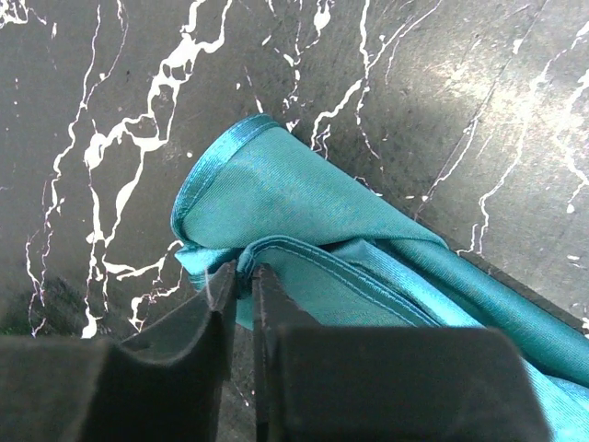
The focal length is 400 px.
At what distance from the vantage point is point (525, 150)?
0.15 metres

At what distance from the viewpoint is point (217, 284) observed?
0.12 m

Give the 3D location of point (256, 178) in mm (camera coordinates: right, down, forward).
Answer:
(-15, -16, 149)

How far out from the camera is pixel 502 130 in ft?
0.48

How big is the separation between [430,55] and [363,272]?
8.2cm

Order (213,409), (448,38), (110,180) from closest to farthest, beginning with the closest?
1. (213,409)
2. (448,38)
3. (110,180)

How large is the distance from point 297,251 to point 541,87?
10.0cm

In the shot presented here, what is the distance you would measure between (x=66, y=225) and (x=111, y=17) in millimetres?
115

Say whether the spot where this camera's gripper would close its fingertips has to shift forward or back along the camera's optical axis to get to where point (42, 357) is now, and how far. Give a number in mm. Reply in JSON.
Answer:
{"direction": "back", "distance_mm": 118}

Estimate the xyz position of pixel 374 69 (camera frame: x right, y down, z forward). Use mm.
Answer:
(30, -57, 154)

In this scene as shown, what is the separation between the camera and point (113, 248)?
0.21m

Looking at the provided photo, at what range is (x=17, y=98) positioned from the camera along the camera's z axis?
21.1 cm

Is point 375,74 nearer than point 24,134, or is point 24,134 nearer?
point 375,74

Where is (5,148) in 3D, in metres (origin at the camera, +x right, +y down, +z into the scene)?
(-0.172, -0.043, 0.223)

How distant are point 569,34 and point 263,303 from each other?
0.13m

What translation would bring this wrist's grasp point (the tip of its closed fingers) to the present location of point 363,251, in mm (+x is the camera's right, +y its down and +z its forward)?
(45, -8, 1)

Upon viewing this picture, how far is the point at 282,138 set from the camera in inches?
6.05

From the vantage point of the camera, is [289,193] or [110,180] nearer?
[289,193]

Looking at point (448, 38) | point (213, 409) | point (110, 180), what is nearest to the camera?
point (213, 409)

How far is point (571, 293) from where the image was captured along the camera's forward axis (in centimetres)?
15.1

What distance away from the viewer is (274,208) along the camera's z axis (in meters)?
0.15

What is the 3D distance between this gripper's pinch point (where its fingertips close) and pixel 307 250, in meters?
0.03

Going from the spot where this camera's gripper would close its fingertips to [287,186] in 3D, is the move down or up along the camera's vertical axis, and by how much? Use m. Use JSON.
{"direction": "up", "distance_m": 0.032}

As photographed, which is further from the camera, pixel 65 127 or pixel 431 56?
pixel 65 127

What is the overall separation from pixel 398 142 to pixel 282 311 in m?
0.09

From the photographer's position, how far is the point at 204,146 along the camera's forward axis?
0.599 feet

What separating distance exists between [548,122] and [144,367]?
15.2 cm
